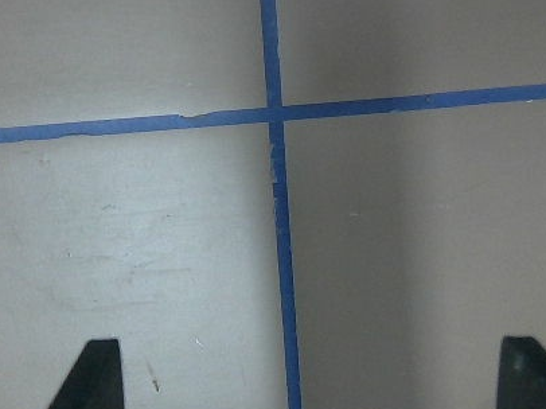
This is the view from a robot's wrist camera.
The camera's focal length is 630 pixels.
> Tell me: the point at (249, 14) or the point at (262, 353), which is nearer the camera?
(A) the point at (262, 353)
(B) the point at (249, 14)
(B)
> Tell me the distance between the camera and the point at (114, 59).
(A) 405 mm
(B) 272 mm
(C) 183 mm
(A)
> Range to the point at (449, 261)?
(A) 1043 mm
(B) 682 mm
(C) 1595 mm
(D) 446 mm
(D)
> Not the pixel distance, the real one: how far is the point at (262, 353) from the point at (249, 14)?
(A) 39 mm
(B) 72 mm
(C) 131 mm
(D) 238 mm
(D)
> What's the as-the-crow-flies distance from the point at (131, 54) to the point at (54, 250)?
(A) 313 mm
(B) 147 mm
(B)
